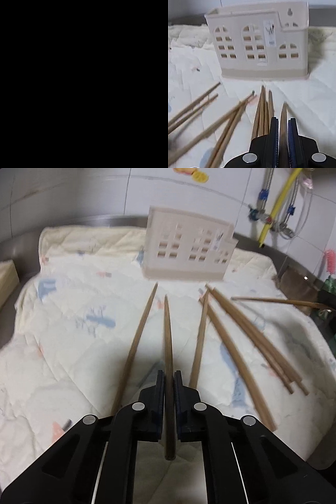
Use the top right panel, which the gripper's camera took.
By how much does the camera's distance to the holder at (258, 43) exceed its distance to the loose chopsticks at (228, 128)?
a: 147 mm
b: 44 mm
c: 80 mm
b: 44 mm
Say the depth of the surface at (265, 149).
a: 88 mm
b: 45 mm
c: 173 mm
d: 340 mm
a: 88 mm
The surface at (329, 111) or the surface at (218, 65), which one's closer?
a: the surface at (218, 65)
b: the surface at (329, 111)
b: the surface at (329, 111)
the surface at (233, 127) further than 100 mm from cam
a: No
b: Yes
b: Yes
